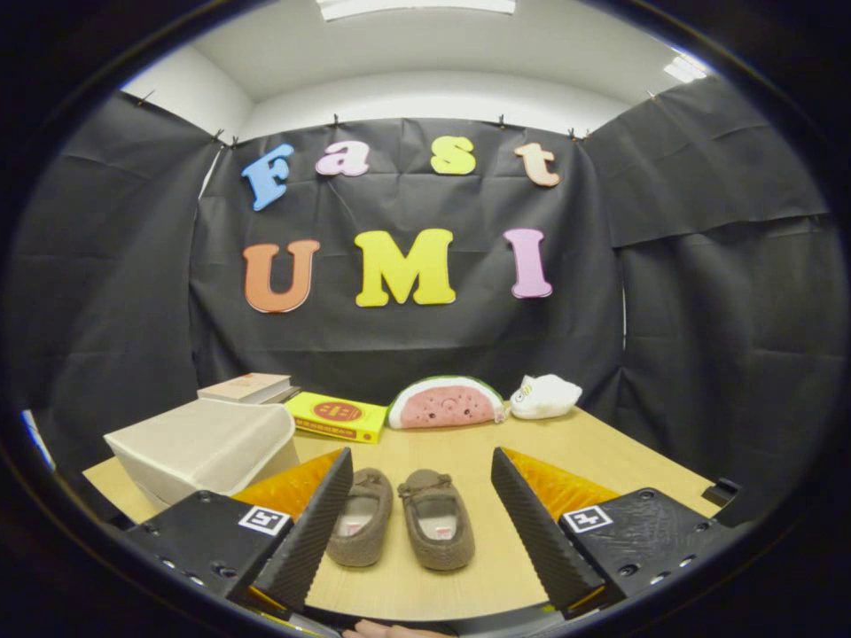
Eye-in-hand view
1. Sweeping a vertical line from the image's left edge toward its right, would it reach the yellow book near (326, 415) before the small white plush near (547, 395)?
Yes.
2. Starting at the yellow book and applying the offset to the small white plush near (547, 395) twice, on which side of the small white plush near (547, 395) do you land, right or left?
Right.
